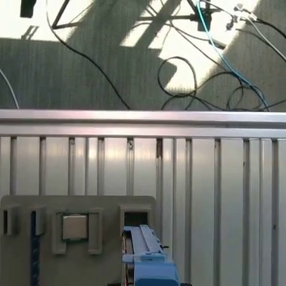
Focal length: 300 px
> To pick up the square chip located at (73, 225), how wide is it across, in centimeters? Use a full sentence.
In reality, the square chip located at (73, 225) is 3.2 centimeters wide.
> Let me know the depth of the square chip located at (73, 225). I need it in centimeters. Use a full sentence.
The camera is separated from the square chip located at (73, 225) by 38.9 centimeters.
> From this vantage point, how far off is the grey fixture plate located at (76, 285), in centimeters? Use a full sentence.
From the viewpoint of this photo, the grey fixture plate located at (76, 285) is 39.6 centimeters away.
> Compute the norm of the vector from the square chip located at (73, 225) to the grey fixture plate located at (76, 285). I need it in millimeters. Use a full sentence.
The real-world distance between the square chip located at (73, 225) and the grey fixture plate located at (76, 285) is approximately 81 millimeters.
